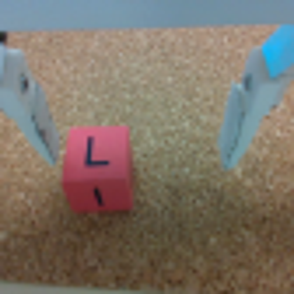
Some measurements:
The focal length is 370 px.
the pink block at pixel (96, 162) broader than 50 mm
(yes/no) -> No.
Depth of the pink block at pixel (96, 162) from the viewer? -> 0.186 m.
